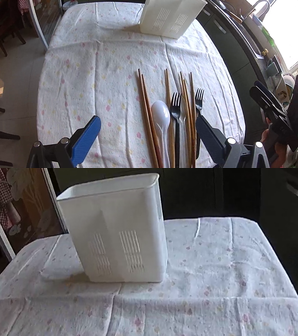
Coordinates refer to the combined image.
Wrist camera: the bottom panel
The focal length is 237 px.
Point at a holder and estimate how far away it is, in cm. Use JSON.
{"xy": [120, 228], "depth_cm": 31.7}
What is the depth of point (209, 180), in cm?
174.3
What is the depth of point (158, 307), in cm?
32.6
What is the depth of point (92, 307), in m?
0.35
